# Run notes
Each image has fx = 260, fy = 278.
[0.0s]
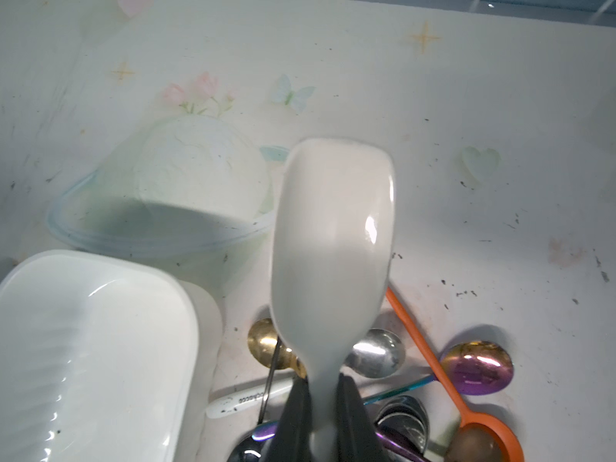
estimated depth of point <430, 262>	9.2 inches
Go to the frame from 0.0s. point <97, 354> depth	9.9 inches
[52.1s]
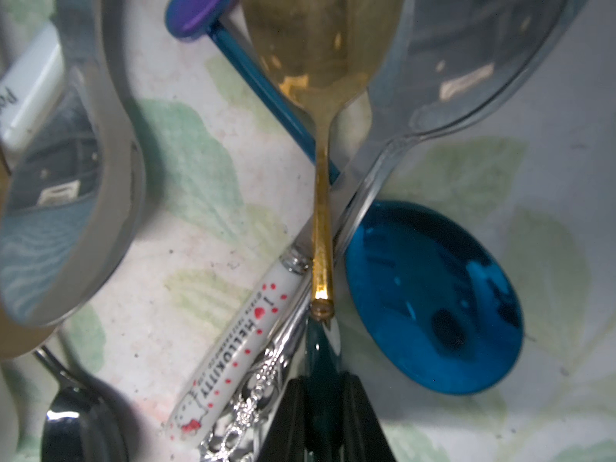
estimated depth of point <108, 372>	4.2 inches
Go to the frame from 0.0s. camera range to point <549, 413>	7.9 inches
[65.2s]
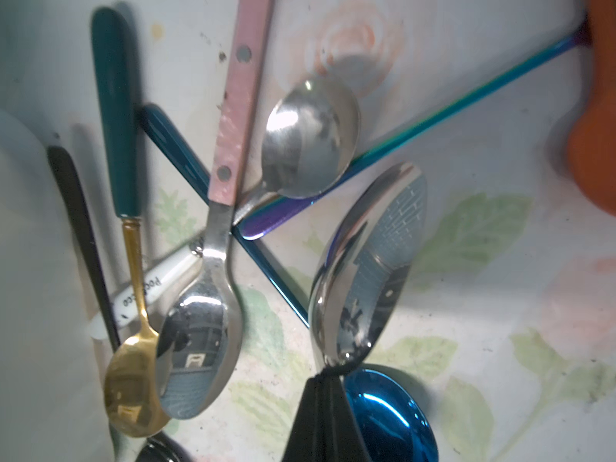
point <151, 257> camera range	5.6 inches
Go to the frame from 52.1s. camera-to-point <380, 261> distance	3.0 inches
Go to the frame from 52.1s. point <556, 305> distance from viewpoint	3.1 inches
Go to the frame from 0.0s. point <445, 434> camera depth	8.1 inches
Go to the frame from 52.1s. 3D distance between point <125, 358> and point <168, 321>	1.0 inches
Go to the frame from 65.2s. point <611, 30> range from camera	3.7 inches
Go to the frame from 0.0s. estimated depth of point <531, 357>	8.2 inches
